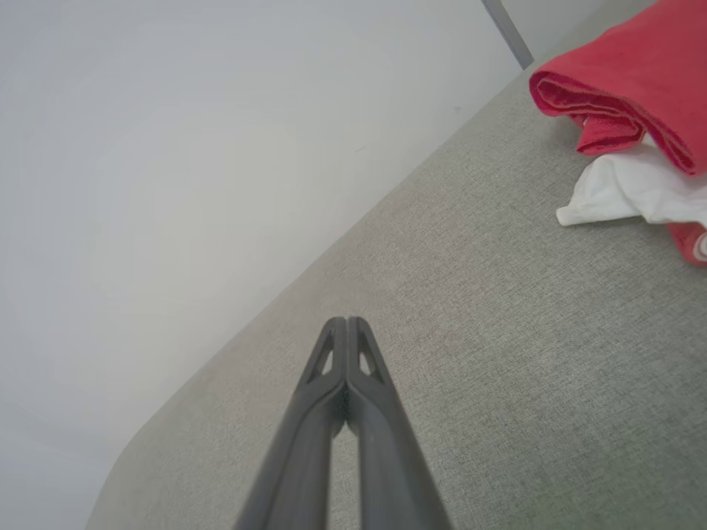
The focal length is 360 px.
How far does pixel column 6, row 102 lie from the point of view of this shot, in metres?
roughly 0.39 metres
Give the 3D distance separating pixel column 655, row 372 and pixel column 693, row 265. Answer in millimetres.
roughly 50 millimetres
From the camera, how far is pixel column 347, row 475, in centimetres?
roughly 21 centimetres
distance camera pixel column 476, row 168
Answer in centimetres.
roughly 30 centimetres
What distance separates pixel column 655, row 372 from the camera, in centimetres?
roughly 14 centimetres
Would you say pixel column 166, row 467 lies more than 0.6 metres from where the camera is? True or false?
false
